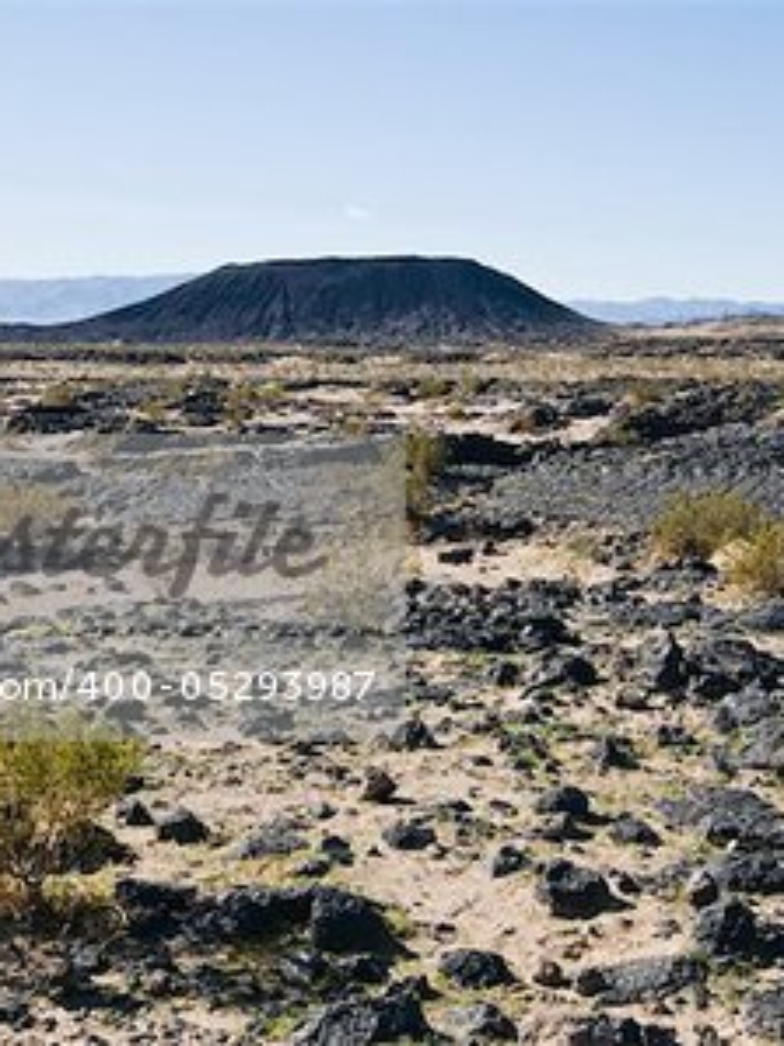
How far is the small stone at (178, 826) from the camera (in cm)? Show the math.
Edge pixels: (154, 829), (209, 829)
True size ≈ 38.8 cm
Apparent size = 209 − 154 = 55 px
Focal length ≈ 1530 px
Distance = focal length × true size / apparent size = 1530 × 38.8 / 55 = 1079.3 cm
